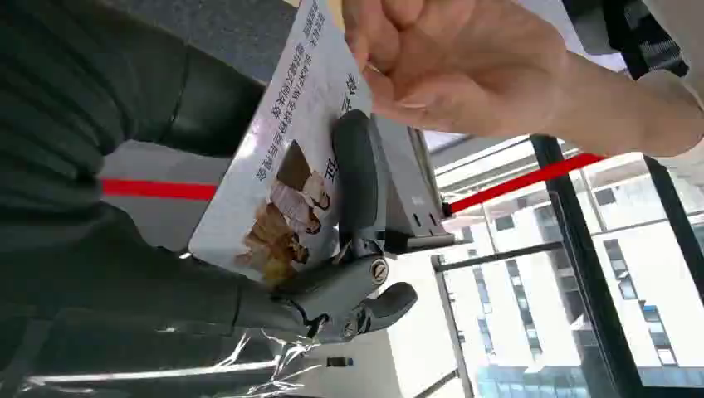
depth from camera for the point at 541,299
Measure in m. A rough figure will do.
~3.3 m
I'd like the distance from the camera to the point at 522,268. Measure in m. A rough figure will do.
~3.4 m
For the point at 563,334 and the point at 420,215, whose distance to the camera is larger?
the point at 563,334
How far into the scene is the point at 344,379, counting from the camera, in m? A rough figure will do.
~3.1 m
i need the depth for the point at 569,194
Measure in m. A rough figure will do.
~2.9 m
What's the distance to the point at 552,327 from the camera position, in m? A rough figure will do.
~3.2 m
